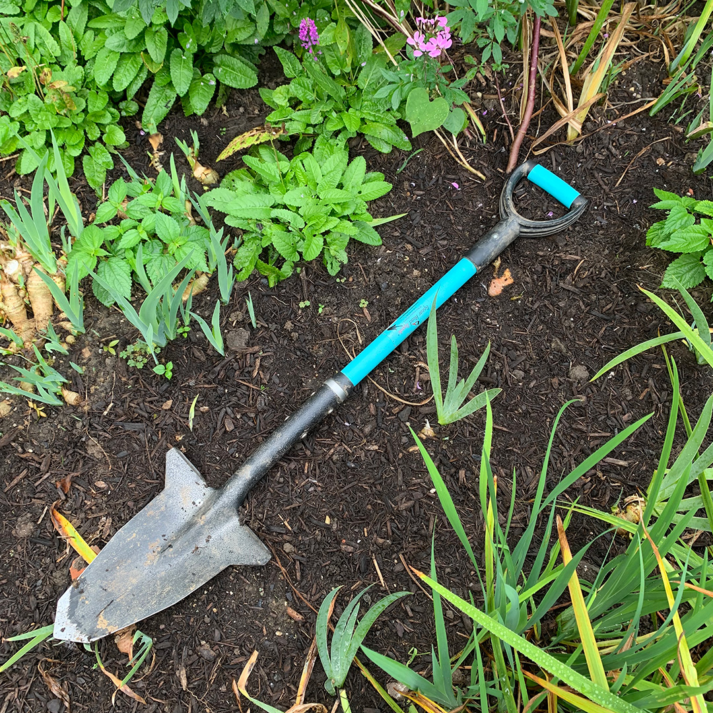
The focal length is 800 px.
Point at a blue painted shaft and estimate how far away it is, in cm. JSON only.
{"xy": [408, 321], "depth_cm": 129.4}
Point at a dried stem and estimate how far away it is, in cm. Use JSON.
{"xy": [531, 98], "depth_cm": 138.0}
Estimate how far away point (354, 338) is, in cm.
134.8
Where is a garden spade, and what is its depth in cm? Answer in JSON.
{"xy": [211, 514], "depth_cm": 122.7}
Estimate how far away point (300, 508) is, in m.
1.263
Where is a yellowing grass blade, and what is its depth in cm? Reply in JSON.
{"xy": [582, 615], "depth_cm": 93.8}
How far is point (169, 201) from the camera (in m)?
1.318
